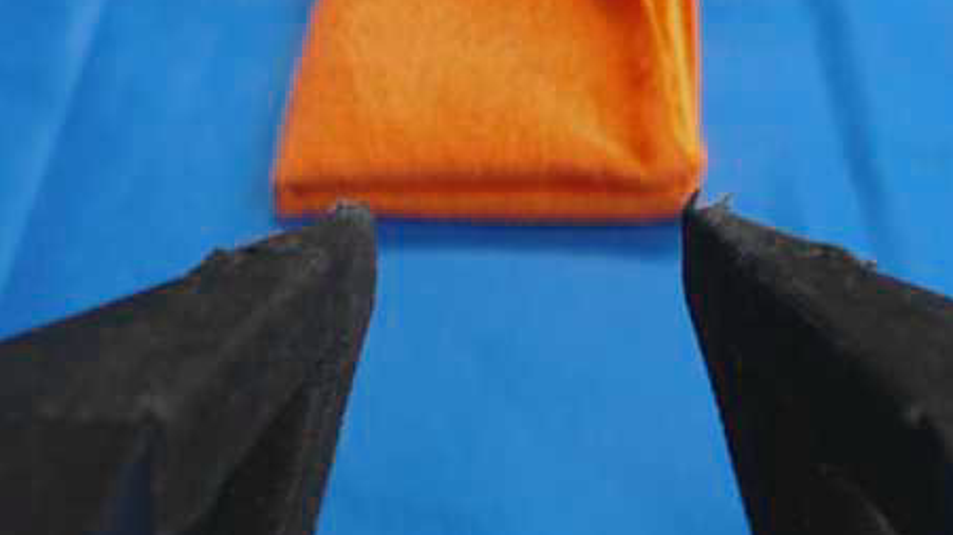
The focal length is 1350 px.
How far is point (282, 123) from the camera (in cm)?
48.1
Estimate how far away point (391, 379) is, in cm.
40.2
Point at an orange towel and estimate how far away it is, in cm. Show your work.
Pixel: (495, 89)
Edge pixels: (303, 53), (698, 61)
Size in the image = sqrt((698 - 303)**2 + (61 - 53)**2) = 395 px
Real size ~ 13.9 cm
Distance = focal length * real size / size in the image = 1350 * 13.9 / 395 = 47.5 cm
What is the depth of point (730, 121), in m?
0.472
